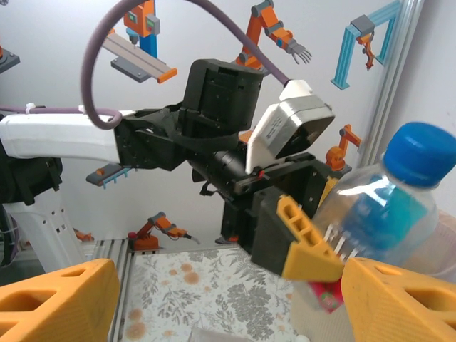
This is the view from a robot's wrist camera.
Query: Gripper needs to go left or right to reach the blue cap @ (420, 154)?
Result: Right for the blue cap @ (420, 154).
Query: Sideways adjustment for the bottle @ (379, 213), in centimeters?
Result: For the bottle @ (379, 213): 8.3 centimeters to the right.
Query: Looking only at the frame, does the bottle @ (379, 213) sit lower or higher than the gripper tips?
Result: The bottle @ (379, 213) is higher in the frame.
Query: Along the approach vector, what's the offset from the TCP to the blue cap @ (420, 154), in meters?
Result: 0.059 meters or so.
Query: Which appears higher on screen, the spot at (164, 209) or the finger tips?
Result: The spot at (164, 209) is higher in the picture.
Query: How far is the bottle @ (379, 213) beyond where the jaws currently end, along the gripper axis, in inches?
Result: Around 2.4 inches forward.
